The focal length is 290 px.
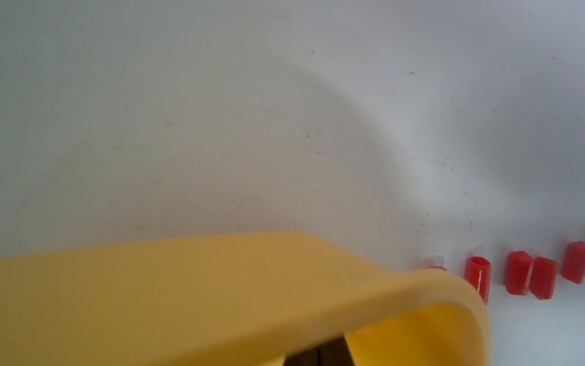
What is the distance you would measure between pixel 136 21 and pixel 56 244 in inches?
2.81

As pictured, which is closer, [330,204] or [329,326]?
[329,326]

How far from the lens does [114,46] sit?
9.5cm

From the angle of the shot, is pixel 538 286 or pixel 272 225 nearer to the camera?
pixel 272 225

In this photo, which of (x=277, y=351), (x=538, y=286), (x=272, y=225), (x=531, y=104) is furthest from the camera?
(x=538, y=286)

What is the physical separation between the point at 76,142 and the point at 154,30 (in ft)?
0.135

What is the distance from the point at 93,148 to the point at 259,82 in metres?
0.057

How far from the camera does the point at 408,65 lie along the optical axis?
12.1 centimetres

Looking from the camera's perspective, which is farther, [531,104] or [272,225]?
[531,104]

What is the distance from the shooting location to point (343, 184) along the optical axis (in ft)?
0.406

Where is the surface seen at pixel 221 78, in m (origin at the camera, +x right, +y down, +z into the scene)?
(-0.024, -0.035, 0.104)

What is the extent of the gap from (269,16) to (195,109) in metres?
0.041

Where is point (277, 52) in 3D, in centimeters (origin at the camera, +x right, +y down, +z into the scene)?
(-0.5, -4.6, 10.7)

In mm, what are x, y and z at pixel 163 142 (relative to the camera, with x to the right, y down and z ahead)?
(-43, -13, 104)

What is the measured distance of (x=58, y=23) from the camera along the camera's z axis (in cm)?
9.1

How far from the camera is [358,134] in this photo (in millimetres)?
121

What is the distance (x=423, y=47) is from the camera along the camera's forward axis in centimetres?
12.2

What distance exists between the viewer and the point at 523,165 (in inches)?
5.94

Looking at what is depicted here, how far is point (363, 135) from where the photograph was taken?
122mm

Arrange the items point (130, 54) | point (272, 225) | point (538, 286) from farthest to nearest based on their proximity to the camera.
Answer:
point (538, 286), point (272, 225), point (130, 54)

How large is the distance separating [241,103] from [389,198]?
0.075 m

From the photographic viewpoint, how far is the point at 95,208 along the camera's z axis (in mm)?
104

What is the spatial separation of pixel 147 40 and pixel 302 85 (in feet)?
0.175
